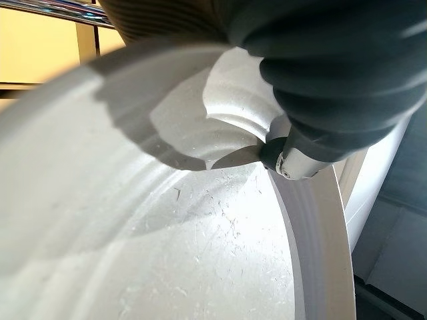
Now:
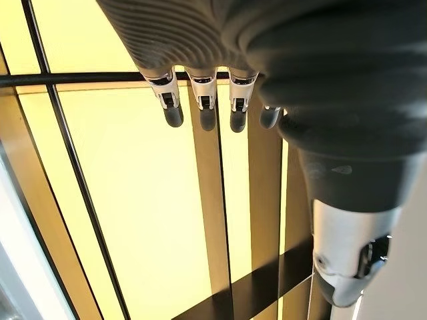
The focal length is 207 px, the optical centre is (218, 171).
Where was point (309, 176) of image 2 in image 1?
moved
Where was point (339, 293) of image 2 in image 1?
moved
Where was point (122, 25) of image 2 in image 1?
on the gripper
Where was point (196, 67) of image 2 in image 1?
moved
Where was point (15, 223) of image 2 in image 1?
out of view
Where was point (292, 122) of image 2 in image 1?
on the gripper
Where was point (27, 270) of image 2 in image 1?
out of view
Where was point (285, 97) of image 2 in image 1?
on the gripper
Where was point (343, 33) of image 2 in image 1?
on the gripper
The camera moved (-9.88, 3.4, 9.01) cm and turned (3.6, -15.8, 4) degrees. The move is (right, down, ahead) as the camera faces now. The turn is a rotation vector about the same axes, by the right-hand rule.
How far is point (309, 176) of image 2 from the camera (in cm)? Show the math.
Same point in image 1: it moved, so can't triangulate
Depth ≈ 6.2 cm
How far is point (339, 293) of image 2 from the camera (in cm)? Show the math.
Same point in image 1: it moved, so can't triangulate
Depth ≈ 7.1 cm
